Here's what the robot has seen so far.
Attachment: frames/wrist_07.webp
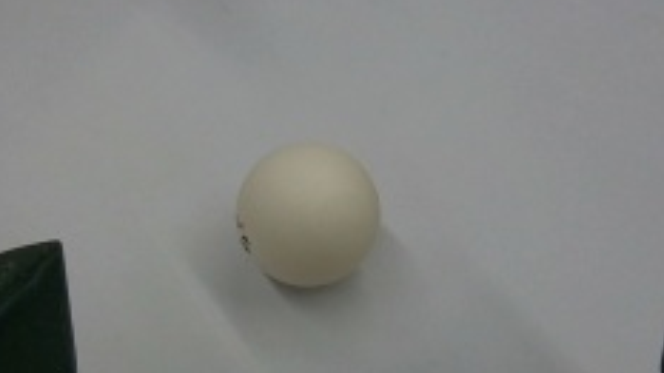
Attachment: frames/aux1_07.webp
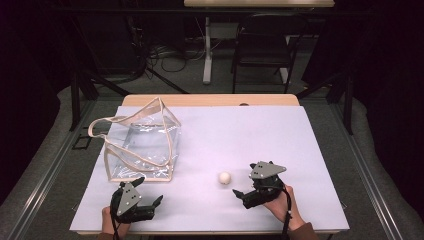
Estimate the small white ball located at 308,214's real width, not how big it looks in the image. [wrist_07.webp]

3.8 centimetres.

